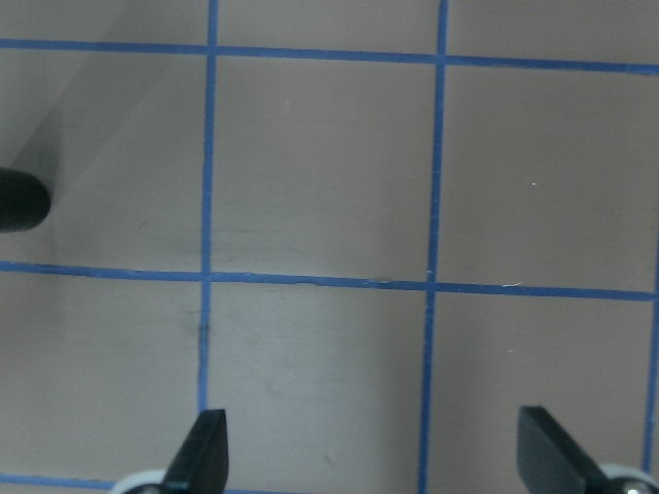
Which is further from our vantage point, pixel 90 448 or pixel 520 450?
pixel 90 448

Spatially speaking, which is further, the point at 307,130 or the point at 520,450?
the point at 307,130

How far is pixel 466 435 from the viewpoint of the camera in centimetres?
51.1

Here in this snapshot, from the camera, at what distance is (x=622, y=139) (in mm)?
496

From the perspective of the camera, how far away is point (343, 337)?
51.0 cm

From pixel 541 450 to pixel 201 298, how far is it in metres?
0.43

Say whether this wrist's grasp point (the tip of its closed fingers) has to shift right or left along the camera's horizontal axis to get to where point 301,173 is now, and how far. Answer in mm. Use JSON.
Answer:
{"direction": "left", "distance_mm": 47}

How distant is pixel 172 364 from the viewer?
51.4cm

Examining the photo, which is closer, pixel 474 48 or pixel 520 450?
pixel 520 450

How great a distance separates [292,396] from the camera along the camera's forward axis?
513mm

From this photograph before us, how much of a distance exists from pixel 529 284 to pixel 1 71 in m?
0.61

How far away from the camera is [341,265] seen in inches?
19.95

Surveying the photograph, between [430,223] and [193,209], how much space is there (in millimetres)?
253

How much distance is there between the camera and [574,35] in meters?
0.49

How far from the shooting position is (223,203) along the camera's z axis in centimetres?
50.6

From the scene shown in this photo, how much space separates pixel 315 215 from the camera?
0.51 metres

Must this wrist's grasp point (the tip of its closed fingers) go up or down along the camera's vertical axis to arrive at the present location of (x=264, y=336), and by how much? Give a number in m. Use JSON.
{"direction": "down", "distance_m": 0.038}

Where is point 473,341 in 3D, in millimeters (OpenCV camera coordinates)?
(148, 101, 507)

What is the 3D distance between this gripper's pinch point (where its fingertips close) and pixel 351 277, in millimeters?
348

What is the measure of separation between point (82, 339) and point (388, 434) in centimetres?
34.6

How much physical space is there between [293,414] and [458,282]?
8.91 inches

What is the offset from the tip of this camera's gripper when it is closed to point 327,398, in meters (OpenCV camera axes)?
(-0.018, 0.106, 0.352)

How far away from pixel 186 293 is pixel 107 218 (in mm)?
117

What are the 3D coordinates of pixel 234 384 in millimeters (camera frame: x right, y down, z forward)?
(-108, 149, 514)

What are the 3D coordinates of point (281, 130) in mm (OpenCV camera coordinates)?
(-55, -122, 502)
